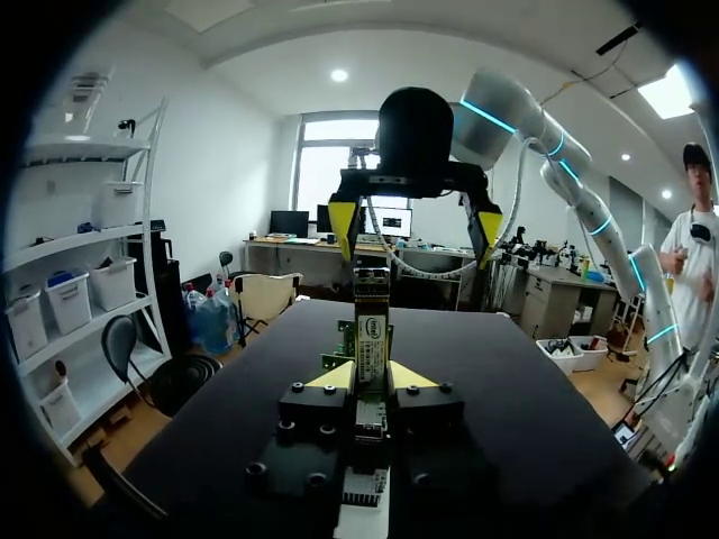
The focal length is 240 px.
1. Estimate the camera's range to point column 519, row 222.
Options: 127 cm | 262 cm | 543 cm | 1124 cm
262 cm
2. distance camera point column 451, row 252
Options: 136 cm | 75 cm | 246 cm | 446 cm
246 cm
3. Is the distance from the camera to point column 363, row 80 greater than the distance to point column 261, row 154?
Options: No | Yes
No
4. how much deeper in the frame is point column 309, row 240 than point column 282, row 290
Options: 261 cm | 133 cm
133 cm
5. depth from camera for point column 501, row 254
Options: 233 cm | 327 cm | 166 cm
233 cm
